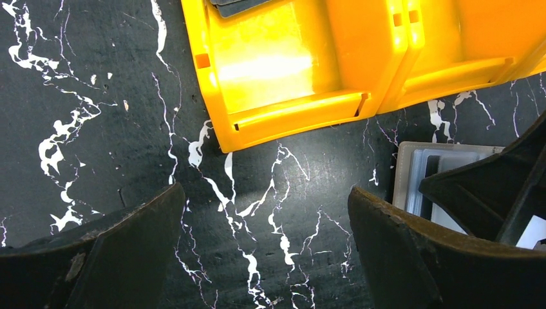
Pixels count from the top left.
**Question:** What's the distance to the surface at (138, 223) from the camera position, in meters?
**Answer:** about 0.099 m

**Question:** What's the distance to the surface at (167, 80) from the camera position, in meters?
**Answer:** about 0.214 m

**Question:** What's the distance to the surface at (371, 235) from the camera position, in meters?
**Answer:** about 0.116 m

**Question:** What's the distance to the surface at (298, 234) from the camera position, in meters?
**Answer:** about 0.249 m

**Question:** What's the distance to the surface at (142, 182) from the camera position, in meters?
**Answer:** about 0.221 m

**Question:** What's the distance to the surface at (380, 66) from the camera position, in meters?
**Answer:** about 0.174 m

